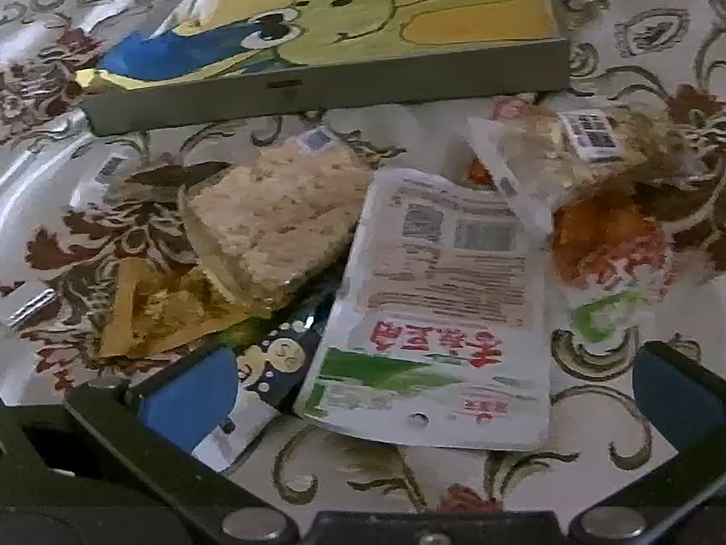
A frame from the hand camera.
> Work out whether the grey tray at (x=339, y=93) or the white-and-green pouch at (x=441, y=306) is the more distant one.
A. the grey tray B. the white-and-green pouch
A
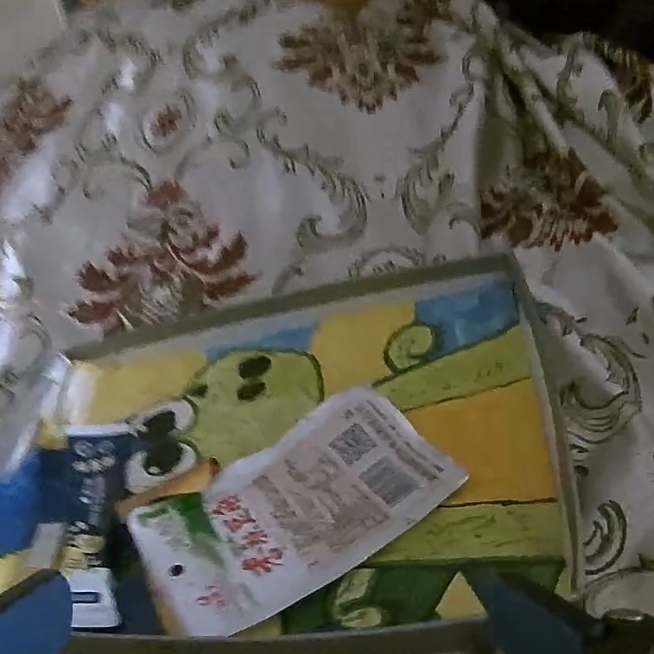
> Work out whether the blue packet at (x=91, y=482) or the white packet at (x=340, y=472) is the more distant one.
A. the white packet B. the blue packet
B
